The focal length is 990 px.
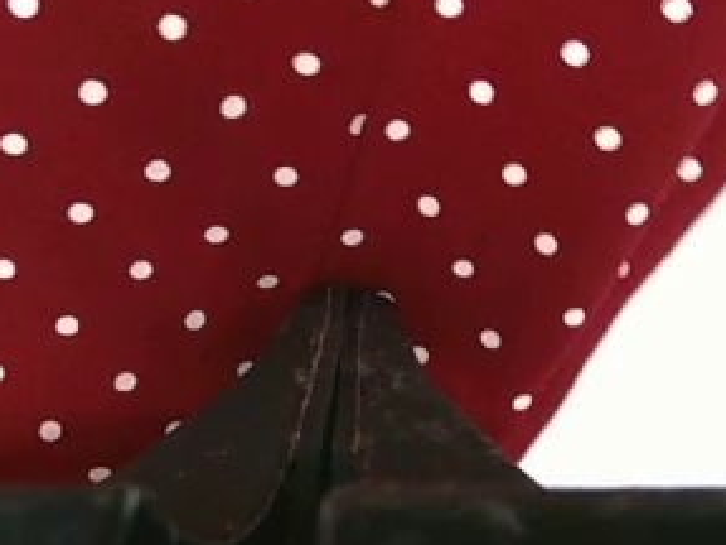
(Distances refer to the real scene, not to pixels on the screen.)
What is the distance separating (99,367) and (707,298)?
0.300 feet

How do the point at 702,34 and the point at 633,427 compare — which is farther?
the point at 633,427

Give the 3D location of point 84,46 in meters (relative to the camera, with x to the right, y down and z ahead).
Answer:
(-0.033, -0.027, 0.118)

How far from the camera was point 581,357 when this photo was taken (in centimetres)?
14.4

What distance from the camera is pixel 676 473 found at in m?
0.169

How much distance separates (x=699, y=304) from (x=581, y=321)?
0.97 inches

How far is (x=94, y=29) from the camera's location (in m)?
0.116

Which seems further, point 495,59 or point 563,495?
point 495,59

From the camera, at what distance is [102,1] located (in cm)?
11.5

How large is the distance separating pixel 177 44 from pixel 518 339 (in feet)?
0.206

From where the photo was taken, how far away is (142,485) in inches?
3.10

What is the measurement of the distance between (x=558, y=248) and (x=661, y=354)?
0.115 feet

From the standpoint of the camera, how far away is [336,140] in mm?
125

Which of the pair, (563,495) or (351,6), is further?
(351,6)

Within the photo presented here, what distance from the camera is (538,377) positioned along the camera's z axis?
14.5cm

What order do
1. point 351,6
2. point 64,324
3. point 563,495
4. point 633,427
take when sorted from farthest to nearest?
point 633,427, point 64,324, point 351,6, point 563,495

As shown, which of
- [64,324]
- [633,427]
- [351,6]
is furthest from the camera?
[633,427]

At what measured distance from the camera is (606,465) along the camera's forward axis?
16.9 centimetres

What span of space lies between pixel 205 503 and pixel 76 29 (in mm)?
67

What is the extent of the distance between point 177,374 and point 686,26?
0.083 m

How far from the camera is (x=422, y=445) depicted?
0.087 m

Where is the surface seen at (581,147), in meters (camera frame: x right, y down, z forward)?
(0.028, -0.016, 0.127)

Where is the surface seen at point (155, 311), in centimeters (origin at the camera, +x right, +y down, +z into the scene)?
(-2.8, 0.5, 13.7)
